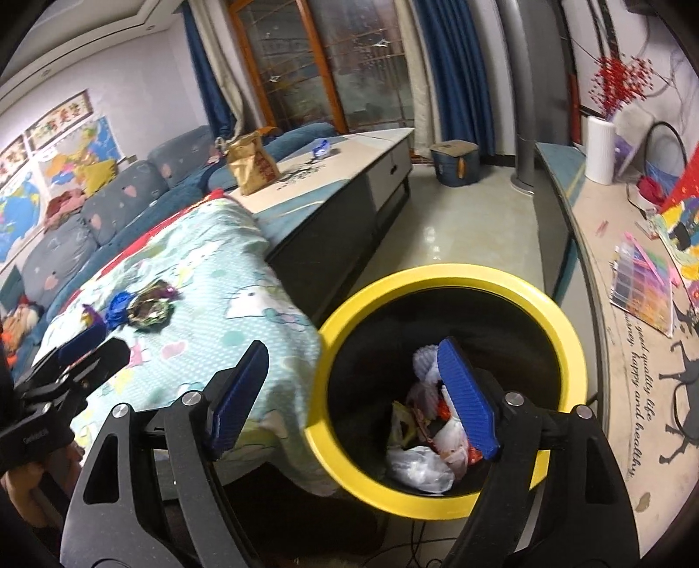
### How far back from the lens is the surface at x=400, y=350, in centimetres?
36.1 cm

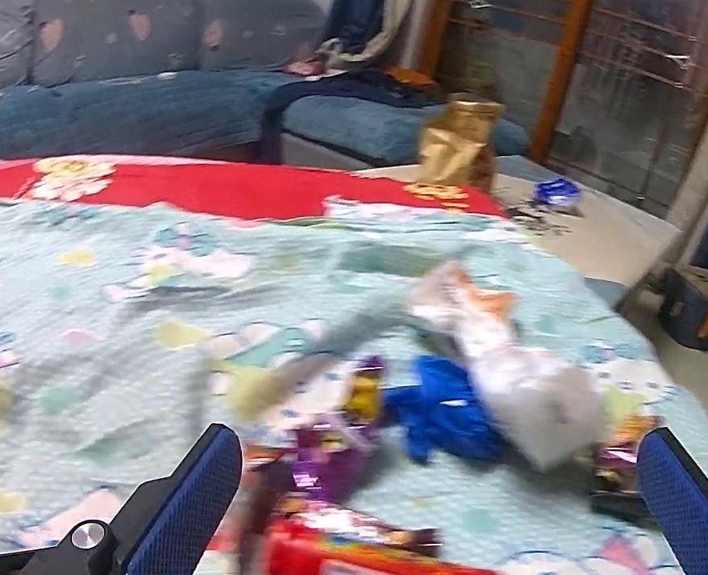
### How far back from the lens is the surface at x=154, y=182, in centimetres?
56.1 cm

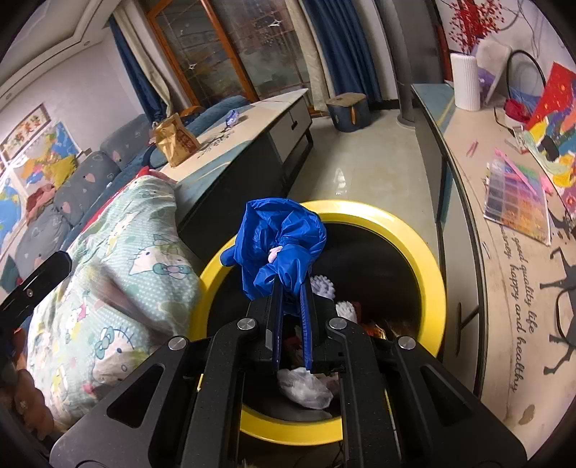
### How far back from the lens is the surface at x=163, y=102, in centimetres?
204.0 cm

